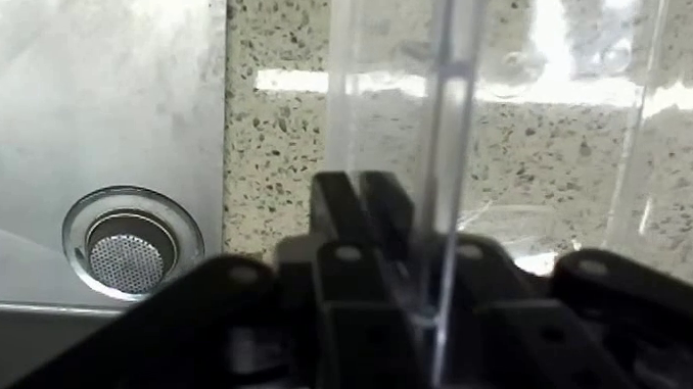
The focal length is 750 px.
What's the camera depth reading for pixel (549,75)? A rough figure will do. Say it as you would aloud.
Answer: Thirty-four centimetres.
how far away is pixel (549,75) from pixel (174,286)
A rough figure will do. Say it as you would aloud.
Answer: Twenty-six centimetres.
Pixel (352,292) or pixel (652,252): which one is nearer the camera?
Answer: Pixel (352,292).
